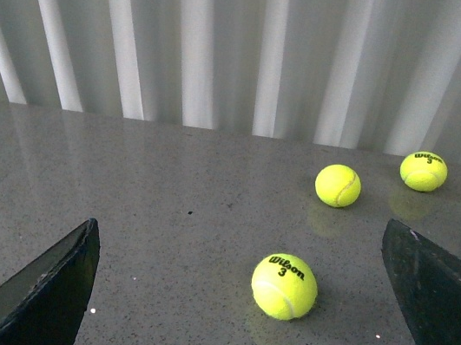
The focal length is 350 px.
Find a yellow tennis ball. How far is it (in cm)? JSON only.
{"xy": [424, 171], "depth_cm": 57.9}
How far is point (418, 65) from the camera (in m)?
0.610
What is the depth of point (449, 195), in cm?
58.3
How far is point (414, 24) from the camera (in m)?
0.576
